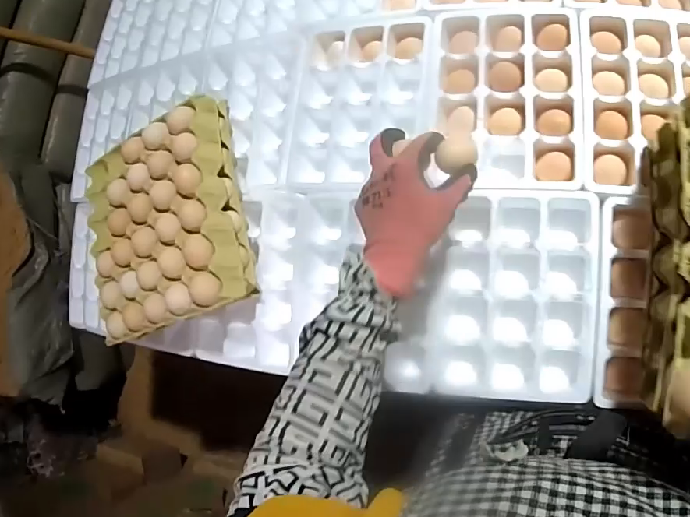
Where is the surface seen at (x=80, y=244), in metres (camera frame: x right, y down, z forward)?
(-0.516, -0.031, 0.822)

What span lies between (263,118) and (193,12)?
0.292m

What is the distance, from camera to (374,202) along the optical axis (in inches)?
16.64

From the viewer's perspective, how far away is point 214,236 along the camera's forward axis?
58.9 centimetres

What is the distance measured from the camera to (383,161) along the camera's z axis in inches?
16.93

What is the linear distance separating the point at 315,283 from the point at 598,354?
35.8 cm

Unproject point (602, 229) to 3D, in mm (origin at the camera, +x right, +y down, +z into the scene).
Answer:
(280, -35, 471)

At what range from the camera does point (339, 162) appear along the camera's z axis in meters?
0.608

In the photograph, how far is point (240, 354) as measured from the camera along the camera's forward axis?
0.653 m

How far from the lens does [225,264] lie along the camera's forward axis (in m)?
0.585

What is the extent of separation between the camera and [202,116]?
617 millimetres

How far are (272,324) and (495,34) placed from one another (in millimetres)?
482

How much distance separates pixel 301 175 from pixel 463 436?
0.382 metres

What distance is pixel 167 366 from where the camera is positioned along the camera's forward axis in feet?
5.962

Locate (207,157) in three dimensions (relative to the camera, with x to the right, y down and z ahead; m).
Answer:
(-0.186, -0.133, 0.609)

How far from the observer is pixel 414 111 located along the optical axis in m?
0.573
